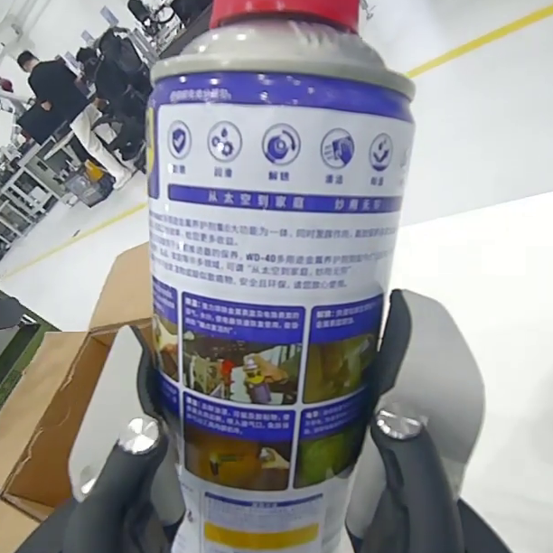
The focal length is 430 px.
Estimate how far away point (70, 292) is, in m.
3.613
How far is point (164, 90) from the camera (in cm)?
8.1
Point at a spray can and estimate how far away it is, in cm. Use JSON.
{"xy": [279, 128], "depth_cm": 7.5}
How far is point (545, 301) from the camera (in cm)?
38.7
